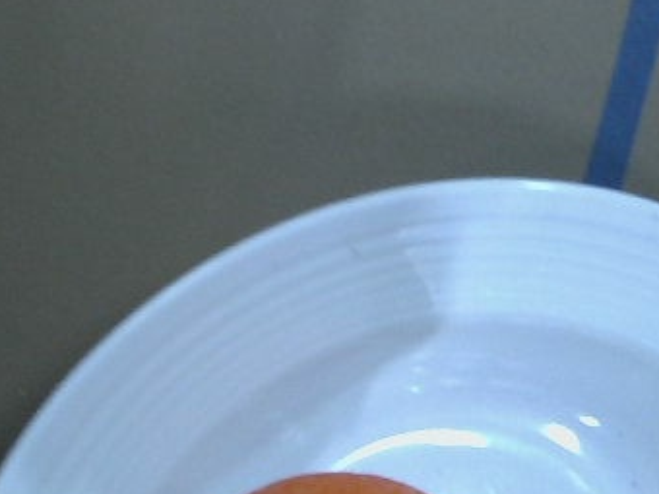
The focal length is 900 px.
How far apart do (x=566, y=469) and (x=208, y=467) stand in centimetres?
8.4

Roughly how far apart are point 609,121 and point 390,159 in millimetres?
54

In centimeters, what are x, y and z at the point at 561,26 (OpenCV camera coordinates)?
(5.5, -5.2, 21.6)

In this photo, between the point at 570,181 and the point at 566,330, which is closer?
the point at 566,330

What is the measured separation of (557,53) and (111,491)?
14.1 cm

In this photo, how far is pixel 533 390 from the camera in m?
0.205

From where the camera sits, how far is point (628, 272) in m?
0.190

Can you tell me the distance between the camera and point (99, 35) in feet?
0.649

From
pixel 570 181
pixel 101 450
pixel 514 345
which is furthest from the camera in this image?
pixel 570 181

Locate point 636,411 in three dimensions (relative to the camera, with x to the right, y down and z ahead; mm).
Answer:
(68, 36, 206)

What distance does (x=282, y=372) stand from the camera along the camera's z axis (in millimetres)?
184

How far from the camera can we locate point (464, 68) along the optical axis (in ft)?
0.698

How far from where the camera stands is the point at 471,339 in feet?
0.637

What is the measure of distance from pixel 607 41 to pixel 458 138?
0.141 ft

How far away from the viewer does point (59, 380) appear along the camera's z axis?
0.668ft

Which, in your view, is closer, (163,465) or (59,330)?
(163,465)

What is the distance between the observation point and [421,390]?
0.202m

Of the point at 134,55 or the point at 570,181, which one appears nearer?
the point at 134,55

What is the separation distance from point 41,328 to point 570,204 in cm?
11.8

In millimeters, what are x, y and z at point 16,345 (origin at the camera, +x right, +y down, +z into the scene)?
(-71, 22, 201)

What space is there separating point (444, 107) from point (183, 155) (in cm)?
6.2

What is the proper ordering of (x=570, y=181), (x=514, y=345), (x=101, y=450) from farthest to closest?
(x=570, y=181) → (x=514, y=345) → (x=101, y=450)

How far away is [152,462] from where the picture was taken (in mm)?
180
